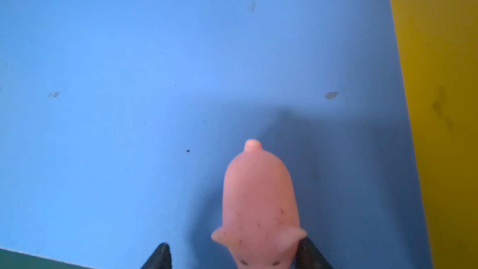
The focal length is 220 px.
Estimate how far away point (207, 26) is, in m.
0.150
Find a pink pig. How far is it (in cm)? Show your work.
Location: (261, 232)
Endpoints: (223, 202), (299, 220)
Span in pixels = sqrt((299 - 223)^2 + (220 - 202)^2) = 78 px
Real span: about 3.0 cm
Depth = focal length * real span / span in pixels = 220 * 3.0 / 78 = 8.5 cm
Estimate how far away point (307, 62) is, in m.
0.126
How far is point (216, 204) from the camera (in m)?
0.113
